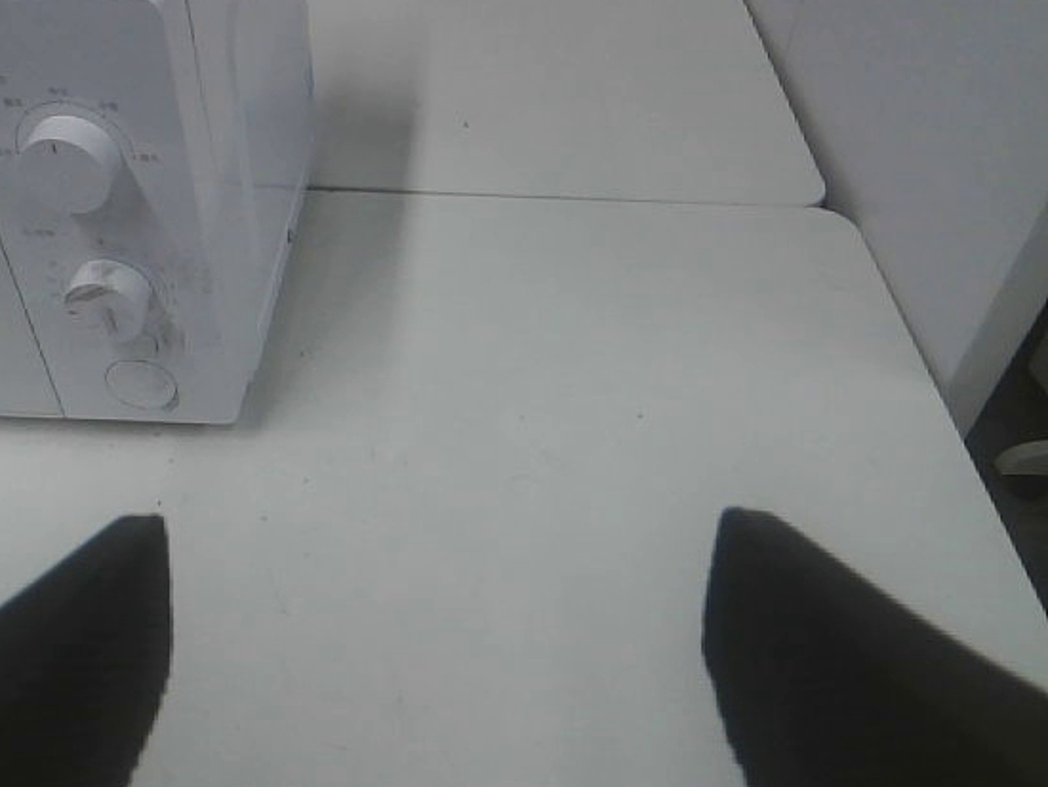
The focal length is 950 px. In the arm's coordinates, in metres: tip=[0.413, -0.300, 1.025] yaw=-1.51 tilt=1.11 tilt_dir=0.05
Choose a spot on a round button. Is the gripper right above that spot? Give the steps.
Round button: pixel (140, 383)
Going straight down, the gripper lands: below the image
Gap right in the image ≈ -0.137 m
Gap up in the image ≈ 0.257 m
Image right, in the arm's axes = (cos(yaw), sin(yaw)) = (cos(-1.51), sin(-1.51)) = (0.061, -0.998)
Image up, in the arm's axes = (-sin(yaw), cos(yaw)) = (0.998, 0.061)
Move = gap right × image right + gap up × image up = -0.137 × (0.061, -0.998) + 0.257 × (0.998, 0.061) = (0.248, 0.152) m
Target = tip + move = (0.413, -0.300) + (0.248, 0.152) = (0.661, -0.148) m
Distance to move = √(0.248² + 0.152²) = 0.291 m
Lined up (within 0.02 m)? 0.291 ≥ 0.02, so no
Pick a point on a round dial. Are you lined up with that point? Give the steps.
Round dial: pixel (71, 161)
Going straight down, the gripper lands: below the image
Gap right in the image ≈ -0.135 m
Gap up in the image ≈ 0.250 m
Image right, in the arm's axes = (cos(yaw), sin(yaw)) = (cos(-1.51), sin(-1.51)) = (0.061, -0.998)
Image up, in the arm's axes = (-sin(yaw), cos(yaw)) = (0.998, 0.061)
Move = gap right × image right + gap up × image up = -0.135 × (0.061, -0.998) + 0.250 × (0.998, 0.061) = (0.241, 0.150) m
Target = tip + move = (0.413, -0.300) + (0.241, 0.150) = (0.654, -0.150) m
Distance to move = √(0.241² + 0.150²) = 0.284 m
Lined up (within 0.02 m)? 0.284 ≥ 0.02, so no
